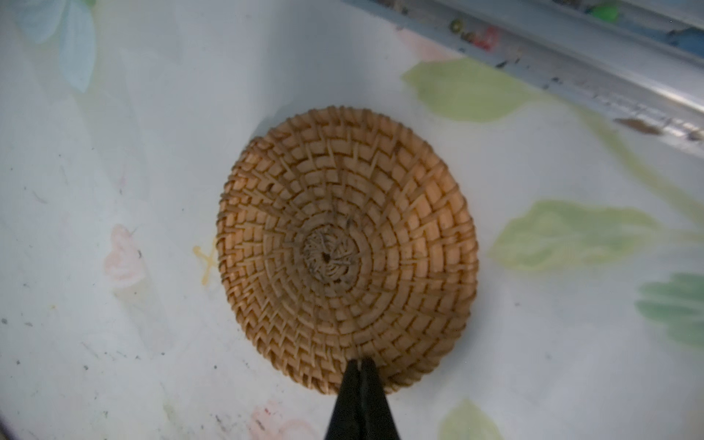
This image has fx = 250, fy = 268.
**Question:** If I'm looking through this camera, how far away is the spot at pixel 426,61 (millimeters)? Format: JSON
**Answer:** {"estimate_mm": 82}

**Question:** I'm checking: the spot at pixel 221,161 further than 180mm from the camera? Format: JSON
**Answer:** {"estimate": false}

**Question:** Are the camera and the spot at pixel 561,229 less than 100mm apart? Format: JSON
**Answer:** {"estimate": true}

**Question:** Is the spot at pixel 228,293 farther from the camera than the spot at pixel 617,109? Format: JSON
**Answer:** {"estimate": true}

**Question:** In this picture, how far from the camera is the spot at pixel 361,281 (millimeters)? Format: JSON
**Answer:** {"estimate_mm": 89}

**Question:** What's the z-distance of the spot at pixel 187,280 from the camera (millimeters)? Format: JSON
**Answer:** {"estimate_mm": 128}

